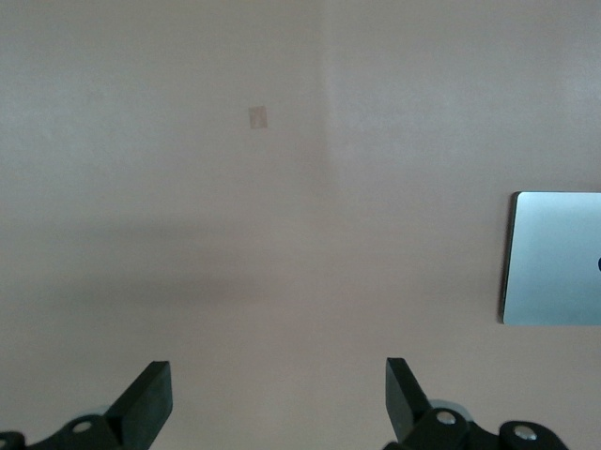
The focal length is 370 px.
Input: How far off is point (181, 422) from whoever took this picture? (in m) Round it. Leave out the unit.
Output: 0.58
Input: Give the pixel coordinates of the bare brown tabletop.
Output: (283, 235)
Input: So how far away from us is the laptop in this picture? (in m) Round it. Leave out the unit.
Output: 0.55
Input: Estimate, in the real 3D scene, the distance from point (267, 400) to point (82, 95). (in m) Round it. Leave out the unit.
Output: 0.53
